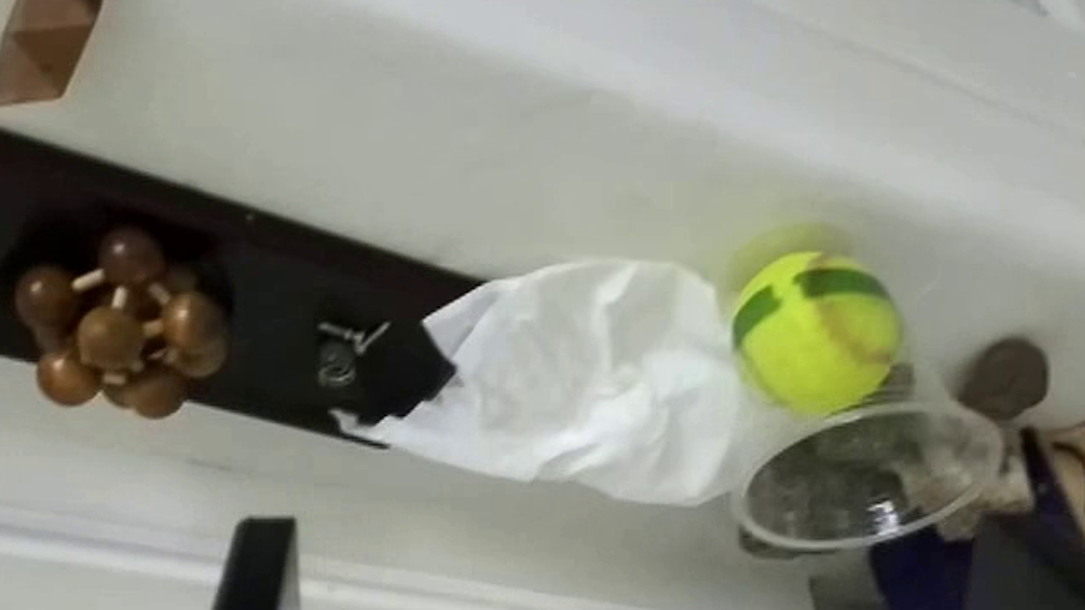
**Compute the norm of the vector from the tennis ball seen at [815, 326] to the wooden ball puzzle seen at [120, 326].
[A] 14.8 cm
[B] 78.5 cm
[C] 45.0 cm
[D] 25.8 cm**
D

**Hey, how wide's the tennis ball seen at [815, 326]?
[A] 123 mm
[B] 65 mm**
B

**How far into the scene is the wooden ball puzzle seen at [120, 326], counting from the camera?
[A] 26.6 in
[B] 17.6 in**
B

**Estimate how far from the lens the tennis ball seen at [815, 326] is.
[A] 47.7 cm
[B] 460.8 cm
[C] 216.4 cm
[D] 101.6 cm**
A

